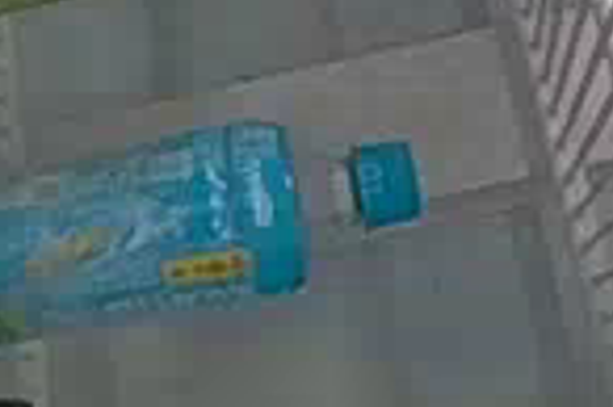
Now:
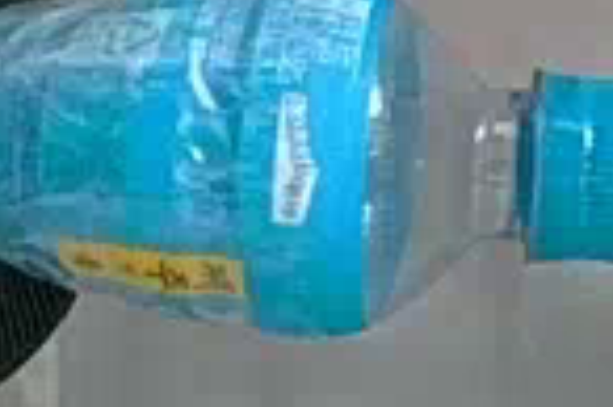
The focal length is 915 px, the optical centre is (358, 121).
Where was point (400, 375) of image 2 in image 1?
out of view
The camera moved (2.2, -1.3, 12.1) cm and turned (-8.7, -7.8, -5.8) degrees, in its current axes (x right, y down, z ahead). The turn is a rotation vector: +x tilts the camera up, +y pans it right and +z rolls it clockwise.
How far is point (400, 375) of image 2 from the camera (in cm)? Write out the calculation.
Same point in image 1: out of view, so can't triangulate
Depth by eye: about 35.9 cm
